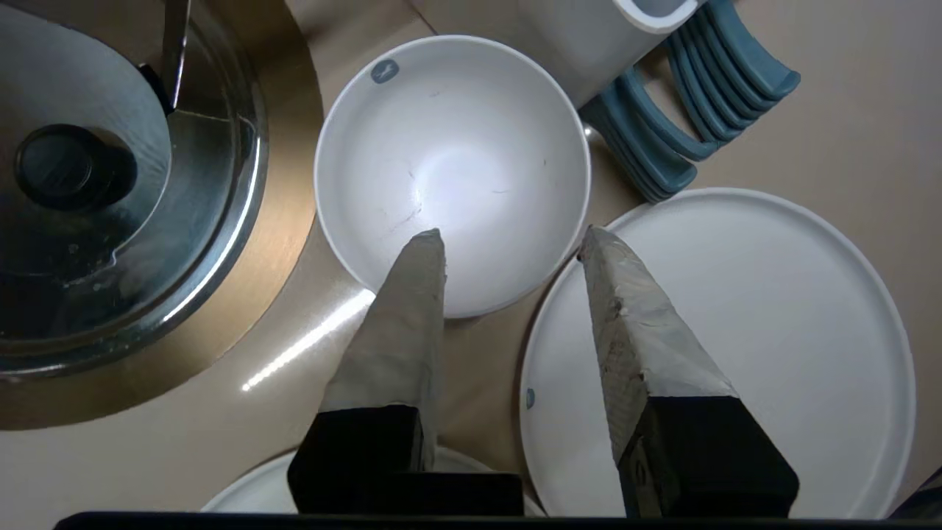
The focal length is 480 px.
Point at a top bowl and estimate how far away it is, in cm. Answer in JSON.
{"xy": [452, 146], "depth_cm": 22.8}
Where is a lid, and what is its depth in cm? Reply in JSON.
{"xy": [111, 183], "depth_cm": 24.6}
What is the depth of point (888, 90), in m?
0.308
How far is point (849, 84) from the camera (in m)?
0.305
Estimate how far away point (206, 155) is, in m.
0.257
